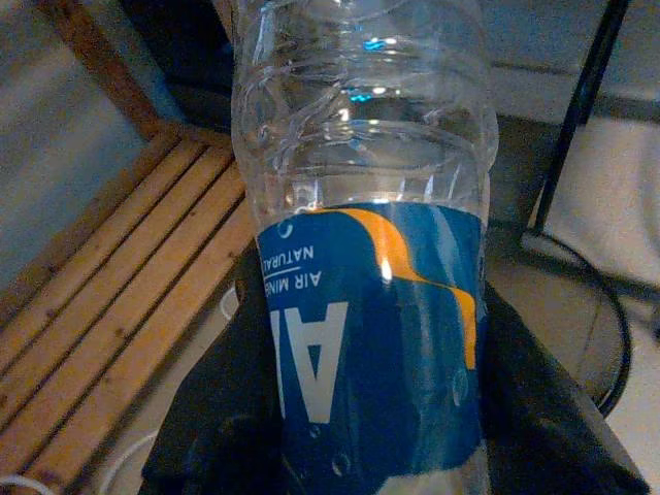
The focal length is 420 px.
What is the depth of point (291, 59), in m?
0.077
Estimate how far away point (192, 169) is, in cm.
75.4
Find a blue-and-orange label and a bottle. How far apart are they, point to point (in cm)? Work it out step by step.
Blue-and-orange label: pixel (372, 284), depth ≈ 5.8 cm
Bottle: pixel (365, 124), depth ≈ 6.8 cm
Offset across the image ≈ 2.5 cm
Depth offset = 6.8 − 5.8 = 1.0 cm
Total distance = √(offset across the image² + depth offset²) = √(2.5² + 1.0²) = 2.7 cm
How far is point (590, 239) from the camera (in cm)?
61.8
